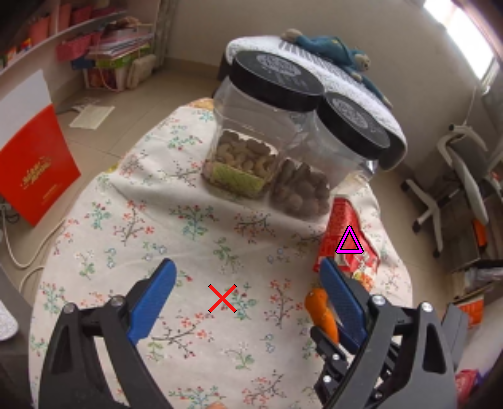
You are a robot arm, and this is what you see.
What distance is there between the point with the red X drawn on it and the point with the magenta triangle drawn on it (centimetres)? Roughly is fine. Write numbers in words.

fifteen centimetres

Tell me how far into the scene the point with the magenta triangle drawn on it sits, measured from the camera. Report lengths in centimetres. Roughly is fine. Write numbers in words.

nineteen centimetres

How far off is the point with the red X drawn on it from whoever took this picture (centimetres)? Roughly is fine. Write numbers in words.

nineteen centimetres

